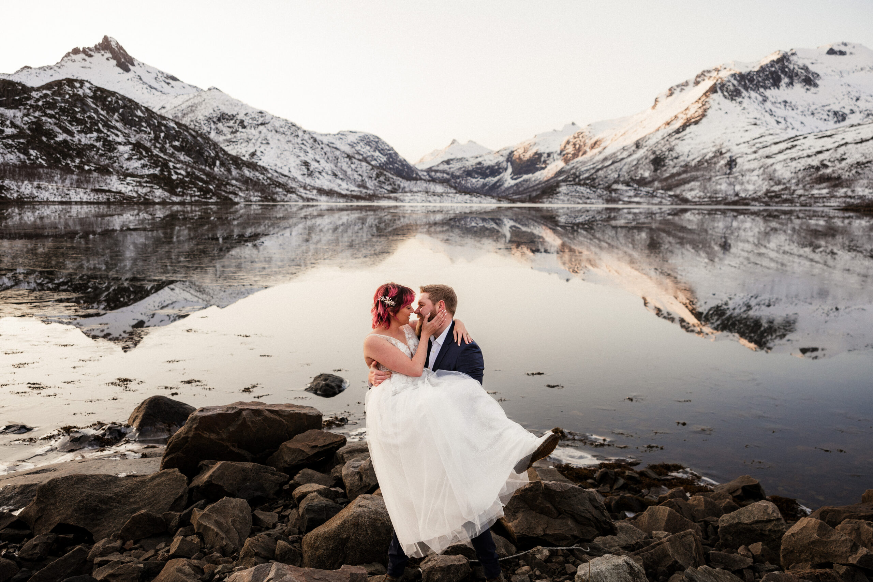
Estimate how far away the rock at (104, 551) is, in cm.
589.5
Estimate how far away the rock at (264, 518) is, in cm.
680.9
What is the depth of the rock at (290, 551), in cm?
593.0
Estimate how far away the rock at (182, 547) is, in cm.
583.6
